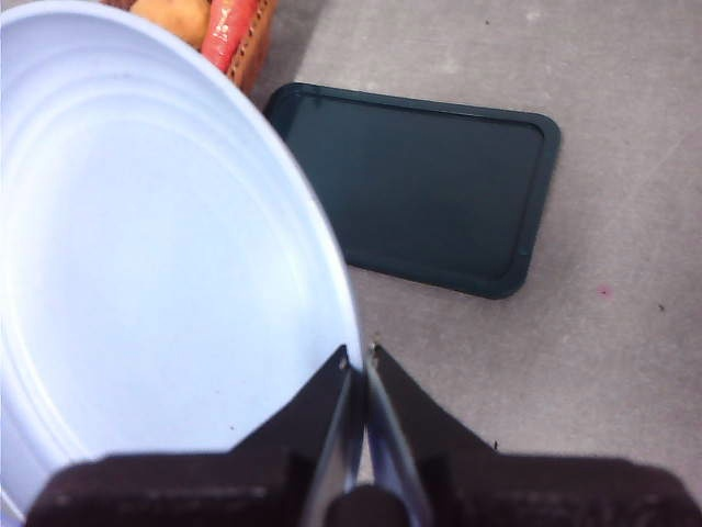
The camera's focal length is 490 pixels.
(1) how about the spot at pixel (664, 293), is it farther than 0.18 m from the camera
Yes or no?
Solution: Yes.
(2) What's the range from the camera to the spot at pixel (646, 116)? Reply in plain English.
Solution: In this image, the depth of the spot at pixel (646, 116) is roughly 0.401 m.
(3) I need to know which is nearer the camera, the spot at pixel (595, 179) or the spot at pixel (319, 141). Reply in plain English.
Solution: Of the spot at pixel (595, 179) and the spot at pixel (319, 141), the one in front from the camera's view is the spot at pixel (595, 179).
